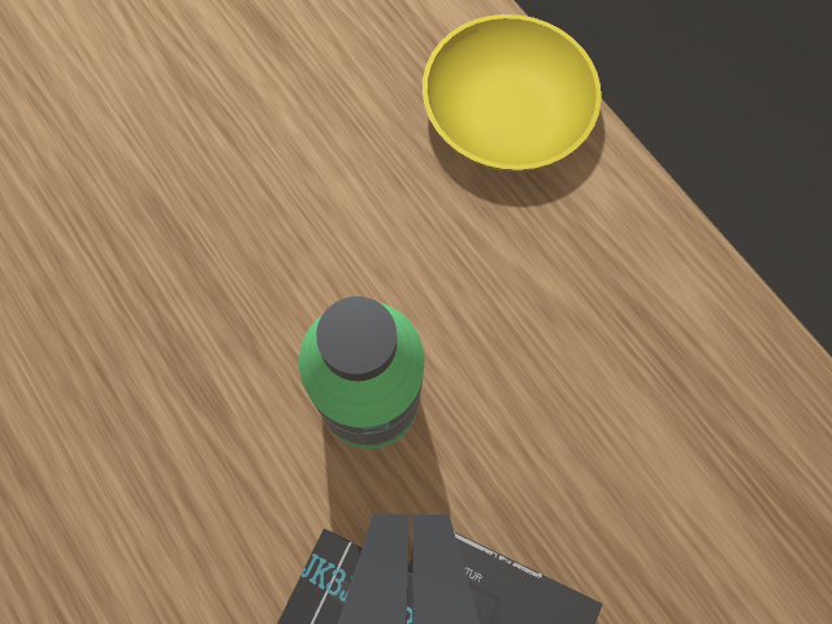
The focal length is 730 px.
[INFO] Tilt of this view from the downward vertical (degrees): 17 deg
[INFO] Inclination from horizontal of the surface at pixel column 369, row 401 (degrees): 62 deg
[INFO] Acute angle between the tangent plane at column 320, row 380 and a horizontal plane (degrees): 62 deg
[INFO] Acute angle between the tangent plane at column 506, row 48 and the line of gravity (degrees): 48 deg
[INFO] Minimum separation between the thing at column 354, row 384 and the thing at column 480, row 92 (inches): 5 inches
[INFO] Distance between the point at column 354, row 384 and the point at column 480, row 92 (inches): 10 inches
